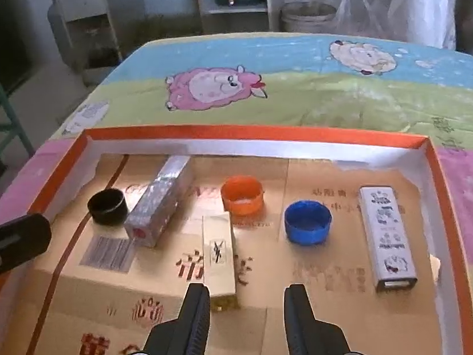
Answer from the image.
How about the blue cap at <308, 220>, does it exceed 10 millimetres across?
yep

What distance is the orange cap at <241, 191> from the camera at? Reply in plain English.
The orange cap at <241, 191> sits about 258 millimetres away.

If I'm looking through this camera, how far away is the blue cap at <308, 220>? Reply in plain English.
Estimated at 232 millimetres.

